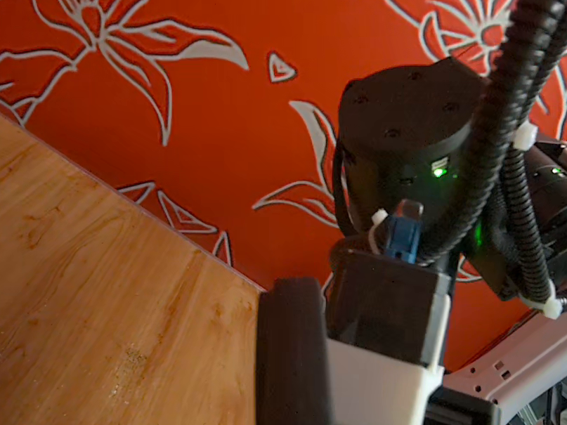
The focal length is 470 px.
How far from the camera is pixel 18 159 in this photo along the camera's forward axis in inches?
23.04

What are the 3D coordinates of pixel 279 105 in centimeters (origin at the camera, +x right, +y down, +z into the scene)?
(-0.5, -14.2, 69.0)

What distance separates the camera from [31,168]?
59.0 cm

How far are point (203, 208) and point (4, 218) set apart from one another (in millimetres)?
309

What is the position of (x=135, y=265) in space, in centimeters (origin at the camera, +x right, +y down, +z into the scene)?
(-18.1, 6.2, 57.8)

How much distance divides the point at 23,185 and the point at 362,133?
19.34 inches

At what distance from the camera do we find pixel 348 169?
21.3 cm

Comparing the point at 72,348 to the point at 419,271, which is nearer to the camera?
the point at 419,271

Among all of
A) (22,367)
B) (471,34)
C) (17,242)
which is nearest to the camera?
(22,367)

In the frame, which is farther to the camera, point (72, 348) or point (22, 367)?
point (72, 348)

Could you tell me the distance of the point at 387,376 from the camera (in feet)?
0.405

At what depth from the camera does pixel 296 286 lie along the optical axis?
0.298 ft

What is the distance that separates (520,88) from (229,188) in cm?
64.4

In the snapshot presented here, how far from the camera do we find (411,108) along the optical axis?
0.680ft

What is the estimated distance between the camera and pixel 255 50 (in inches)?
26.11

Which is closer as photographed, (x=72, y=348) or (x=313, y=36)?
(x=72, y=348)

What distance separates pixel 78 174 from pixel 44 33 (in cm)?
19.3

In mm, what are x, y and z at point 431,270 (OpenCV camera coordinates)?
(40, 15, 128)

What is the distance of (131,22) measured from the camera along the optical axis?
65.6cm

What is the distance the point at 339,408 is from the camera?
12.4cm

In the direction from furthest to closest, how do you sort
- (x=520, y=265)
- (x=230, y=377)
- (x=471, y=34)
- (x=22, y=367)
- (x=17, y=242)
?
(x=471, y=34)
(x=230, y=377)
(x=17, y=242)
(x=22, y=367)
(x=520, y=265)

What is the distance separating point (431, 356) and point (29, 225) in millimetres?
504

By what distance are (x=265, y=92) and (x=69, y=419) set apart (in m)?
0.465
